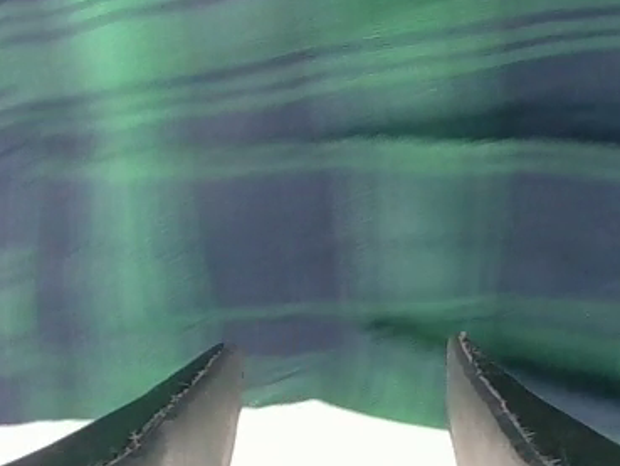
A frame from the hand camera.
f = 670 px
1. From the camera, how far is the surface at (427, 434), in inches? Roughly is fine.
9 inches.
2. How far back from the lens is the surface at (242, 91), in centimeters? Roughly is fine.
18 centimeters.
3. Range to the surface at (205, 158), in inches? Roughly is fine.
7 inches.
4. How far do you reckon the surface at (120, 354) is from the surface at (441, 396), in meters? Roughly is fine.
0.10 meters.
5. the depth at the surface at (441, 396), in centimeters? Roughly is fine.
20 centimeters.
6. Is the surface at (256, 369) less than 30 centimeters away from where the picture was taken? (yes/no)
Yes.
